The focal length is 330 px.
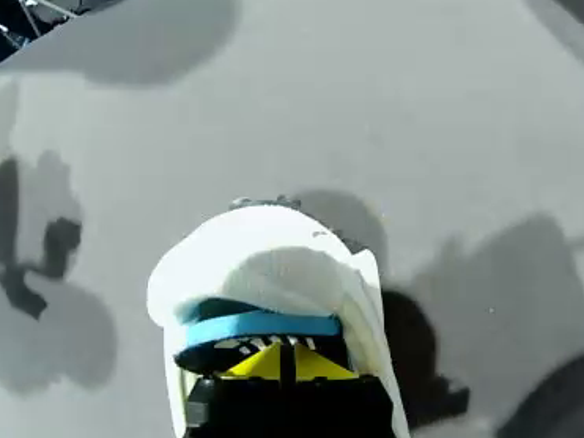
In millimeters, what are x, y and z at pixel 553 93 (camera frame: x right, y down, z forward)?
(202, -99, 186)

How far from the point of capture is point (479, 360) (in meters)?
0.162

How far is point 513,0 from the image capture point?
0.208 metres

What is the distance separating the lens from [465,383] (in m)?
0.160

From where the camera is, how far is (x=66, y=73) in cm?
25.5

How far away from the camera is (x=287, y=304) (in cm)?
9.2

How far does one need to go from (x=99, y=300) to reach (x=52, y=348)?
7.1cm

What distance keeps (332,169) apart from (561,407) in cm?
23.0

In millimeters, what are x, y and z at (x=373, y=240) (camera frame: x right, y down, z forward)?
(46, 12, 185)

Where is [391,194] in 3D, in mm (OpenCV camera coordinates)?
(58, -14, 189)

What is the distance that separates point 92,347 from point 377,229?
211 mm

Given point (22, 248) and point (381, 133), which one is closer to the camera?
point (381, 133)

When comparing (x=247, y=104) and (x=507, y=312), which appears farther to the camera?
(x=247, y=104)

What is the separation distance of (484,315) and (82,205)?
0.285m

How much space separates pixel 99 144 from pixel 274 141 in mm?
142

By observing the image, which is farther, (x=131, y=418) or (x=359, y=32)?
(x=359, y=32)

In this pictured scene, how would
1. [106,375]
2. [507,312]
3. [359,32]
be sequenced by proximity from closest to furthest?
[507,312] < [106,375] < [359,32]

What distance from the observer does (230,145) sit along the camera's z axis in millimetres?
209

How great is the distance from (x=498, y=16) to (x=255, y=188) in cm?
25.1

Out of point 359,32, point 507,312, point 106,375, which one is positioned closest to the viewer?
point 507,312

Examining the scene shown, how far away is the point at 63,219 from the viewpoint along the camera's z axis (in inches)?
8.61

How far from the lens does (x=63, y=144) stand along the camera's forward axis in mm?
234

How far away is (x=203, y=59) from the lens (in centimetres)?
22.9
